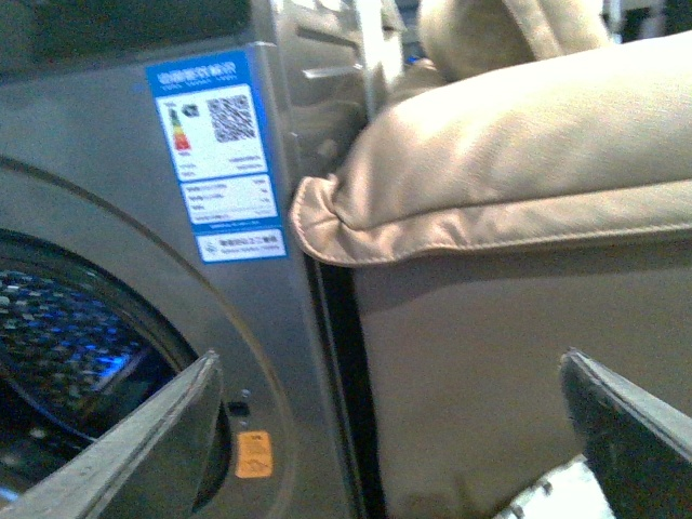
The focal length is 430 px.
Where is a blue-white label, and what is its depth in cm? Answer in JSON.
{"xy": [223, 151], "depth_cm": 26.9}
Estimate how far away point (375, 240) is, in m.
0.273
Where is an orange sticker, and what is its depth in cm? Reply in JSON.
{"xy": [253, 455], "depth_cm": 40.3}
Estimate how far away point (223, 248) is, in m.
0.301
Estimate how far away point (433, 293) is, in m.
0.320
